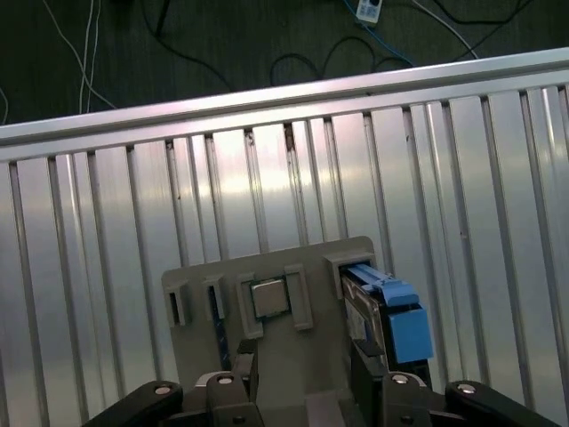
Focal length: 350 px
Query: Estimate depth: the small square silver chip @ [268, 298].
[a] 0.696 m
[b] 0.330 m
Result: [b] 0.330 m
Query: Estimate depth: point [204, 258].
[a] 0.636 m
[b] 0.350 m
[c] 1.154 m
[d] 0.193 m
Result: [b] 0.350 m
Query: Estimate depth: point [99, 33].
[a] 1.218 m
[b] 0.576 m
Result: [a] 1.218 m
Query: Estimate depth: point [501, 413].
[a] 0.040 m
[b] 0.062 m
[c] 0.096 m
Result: [c] 0.096 m
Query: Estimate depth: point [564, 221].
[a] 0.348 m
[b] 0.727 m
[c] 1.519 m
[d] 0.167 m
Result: [a] 0.348 m
